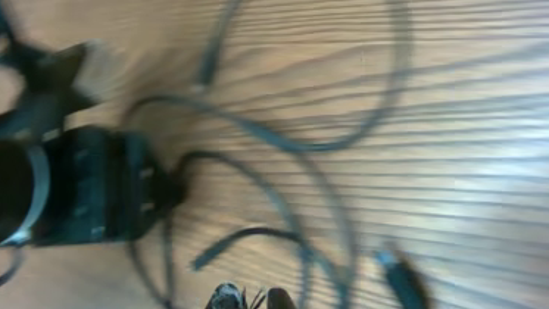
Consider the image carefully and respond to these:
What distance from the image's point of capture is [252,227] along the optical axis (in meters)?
0.325

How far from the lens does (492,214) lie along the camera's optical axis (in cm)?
24.4

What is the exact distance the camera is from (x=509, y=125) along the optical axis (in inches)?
9.55

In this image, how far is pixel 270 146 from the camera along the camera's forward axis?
12.73 inches

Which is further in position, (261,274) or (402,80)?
(261,274)

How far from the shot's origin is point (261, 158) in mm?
326

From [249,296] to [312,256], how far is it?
5.6cm

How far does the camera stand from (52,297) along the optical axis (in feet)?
1.464

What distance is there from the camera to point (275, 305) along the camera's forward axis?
8.2 centimetres

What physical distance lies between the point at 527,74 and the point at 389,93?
7.2cm

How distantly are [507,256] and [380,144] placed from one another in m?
0.087

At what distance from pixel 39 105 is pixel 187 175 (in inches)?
4.92

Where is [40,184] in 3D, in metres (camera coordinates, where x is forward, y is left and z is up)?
(0.249, 0.124, -0.016)

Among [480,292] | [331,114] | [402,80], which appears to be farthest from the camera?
[331,114]

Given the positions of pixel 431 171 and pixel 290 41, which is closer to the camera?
pixel 431 171

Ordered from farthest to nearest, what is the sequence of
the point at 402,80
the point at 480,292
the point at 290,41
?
the point at 290,41 > the point at 402,80 > the point at 480,292

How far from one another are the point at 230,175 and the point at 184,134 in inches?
2.25

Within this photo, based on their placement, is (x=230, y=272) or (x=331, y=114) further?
(x=230, y=272)

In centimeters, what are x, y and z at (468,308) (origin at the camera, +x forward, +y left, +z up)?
(24.6, -9.8, -7.8)

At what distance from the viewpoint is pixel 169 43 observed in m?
0.388

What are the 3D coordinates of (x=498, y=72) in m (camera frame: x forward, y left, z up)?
(0.248, -0.116, 0.042)

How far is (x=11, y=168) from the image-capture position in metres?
0.236

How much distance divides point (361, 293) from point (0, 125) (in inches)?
8.65
